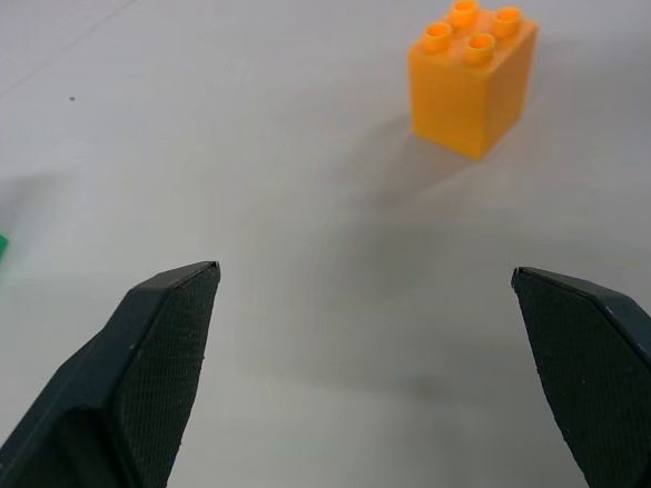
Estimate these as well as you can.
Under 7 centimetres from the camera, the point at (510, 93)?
No.
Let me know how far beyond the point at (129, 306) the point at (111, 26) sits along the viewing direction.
28 centimetres.
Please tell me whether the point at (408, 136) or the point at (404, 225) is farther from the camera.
The point at (408, 136).
